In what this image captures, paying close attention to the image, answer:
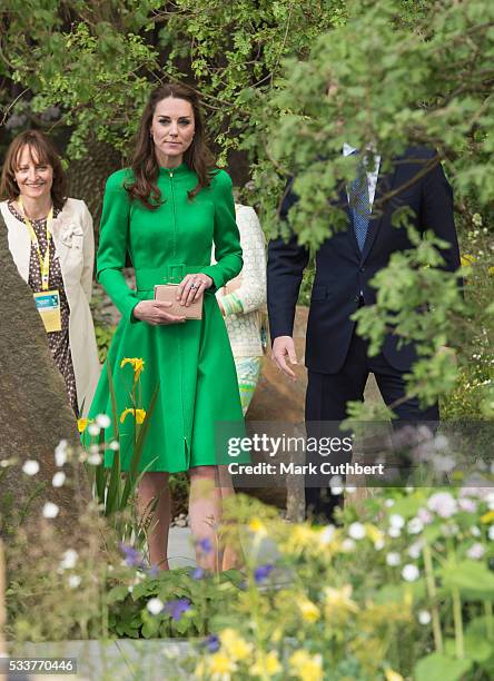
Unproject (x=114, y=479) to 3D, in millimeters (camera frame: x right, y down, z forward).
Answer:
(-522, 544, 11055)

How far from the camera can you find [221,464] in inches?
475

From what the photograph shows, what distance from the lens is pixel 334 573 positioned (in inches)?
284

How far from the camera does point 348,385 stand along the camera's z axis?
11.0m

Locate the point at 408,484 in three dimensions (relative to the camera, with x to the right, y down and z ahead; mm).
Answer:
(591, 526, 10273)

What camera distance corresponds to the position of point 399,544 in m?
8.08

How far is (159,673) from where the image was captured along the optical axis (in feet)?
28.6

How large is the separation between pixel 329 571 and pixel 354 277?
3717 mm

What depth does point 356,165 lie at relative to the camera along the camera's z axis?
7344 millimetres

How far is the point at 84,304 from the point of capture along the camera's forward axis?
49.8ft

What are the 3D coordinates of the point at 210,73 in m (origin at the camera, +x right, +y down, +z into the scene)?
(-0.23, -1.72, 18.16)

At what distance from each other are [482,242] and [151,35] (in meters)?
5.47

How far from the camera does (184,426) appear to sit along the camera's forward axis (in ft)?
39.1

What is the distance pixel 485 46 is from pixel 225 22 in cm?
984

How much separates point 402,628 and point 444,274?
954 millimetres

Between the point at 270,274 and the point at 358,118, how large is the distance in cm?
424

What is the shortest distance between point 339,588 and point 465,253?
48.1 feet

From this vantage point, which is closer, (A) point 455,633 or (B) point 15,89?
(A) point 455,633

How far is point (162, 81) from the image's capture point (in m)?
19.9

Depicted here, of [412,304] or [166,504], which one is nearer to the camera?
[412,304]

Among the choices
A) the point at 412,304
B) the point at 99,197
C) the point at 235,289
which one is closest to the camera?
the point at 412,304

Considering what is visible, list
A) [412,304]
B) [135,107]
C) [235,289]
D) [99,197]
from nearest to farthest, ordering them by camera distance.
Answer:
[412,304]
[235,289]
[135,107]
[99,197]

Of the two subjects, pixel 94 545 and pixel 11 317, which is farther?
pixel 11 317
